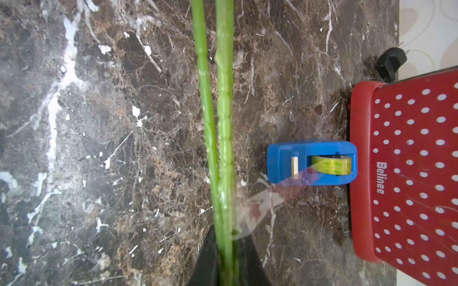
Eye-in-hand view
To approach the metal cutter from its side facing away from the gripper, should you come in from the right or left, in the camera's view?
Right.

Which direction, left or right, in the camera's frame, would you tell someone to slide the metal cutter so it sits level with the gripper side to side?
Left.

